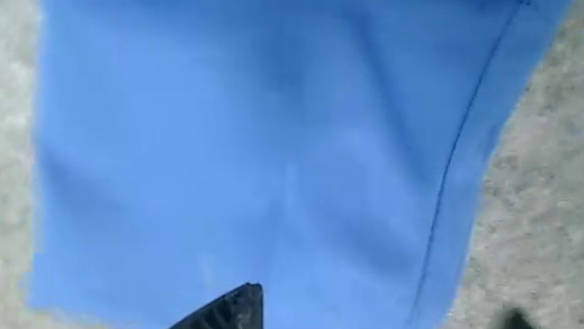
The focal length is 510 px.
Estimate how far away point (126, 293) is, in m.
0.205
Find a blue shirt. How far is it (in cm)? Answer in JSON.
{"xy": [266, 138], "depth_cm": 17.9}
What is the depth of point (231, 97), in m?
0.175
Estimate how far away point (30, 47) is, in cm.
17.1
